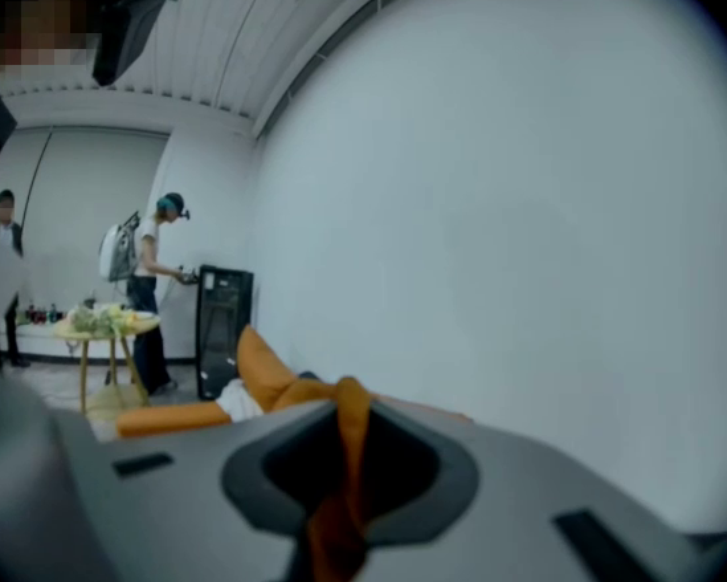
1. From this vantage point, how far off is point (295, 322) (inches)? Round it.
33 inches.
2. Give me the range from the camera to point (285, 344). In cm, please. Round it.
89 centimetres.
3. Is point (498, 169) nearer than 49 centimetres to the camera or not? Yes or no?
Yes.
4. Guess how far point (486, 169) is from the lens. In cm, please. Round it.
32 centimetres.
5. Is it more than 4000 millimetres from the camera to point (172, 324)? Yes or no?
No.
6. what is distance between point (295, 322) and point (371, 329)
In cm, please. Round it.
45 centimetres.
